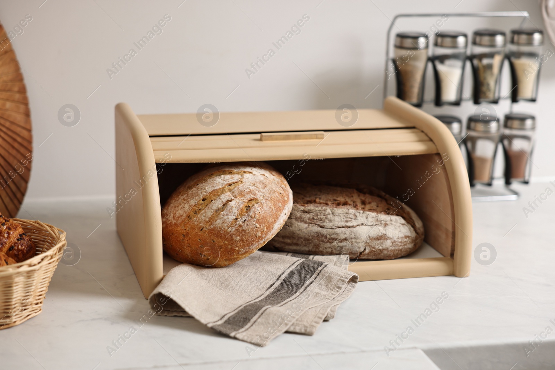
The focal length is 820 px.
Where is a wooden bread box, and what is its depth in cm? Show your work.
Position in the image: (300, 155)
Endpoints: (117, 163), (467, 182)
Apparent size = sqrt((467 - 117)^2 + (182 - 163)^2) = 351 px
Real size ≈ 40.4 cm
Depth = focal length * real size / apparent size = 820 * 40.4 / 351 = 94.4 cm
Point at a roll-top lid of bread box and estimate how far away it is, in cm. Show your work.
Position in the image: (270, 120)
Endpoints: (141, 122), (412, 125)
Apparent size = sqrt((412 - 141)^2 + (125 - 122)^2) = 271 px
Real size ≈ 33.1 cm
Depth = focal length * real size / apparent size = 820 * 33.1 / 271 = 100.2 cm
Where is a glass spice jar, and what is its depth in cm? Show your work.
Position in the image: (487, 63)
Endpoints: (484, 102), (489, 28)
Apparent size = sqrt((489 - 484)^2 + (102 - 28)^2) = 74 px
Real size ≈ 10.8 cm
Depth = focal length * real size / apparent size = 820 * 10.8 / 74 = 119.7 cm
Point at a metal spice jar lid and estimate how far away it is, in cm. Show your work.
Position in the image: (489, 37)
Endpoints: (472, 36), (504, 39)
Apparent size = sqrt((504 - 472)^2 + (39 - 36)^2) = 32 px
Real size ≈ 4.6 cm
Depth = focal length * real size / apparent size = 820 * 4.6 / 32 = 117.9 cm
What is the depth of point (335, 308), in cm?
84.7
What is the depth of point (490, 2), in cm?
126.9
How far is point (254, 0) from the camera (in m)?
1.189
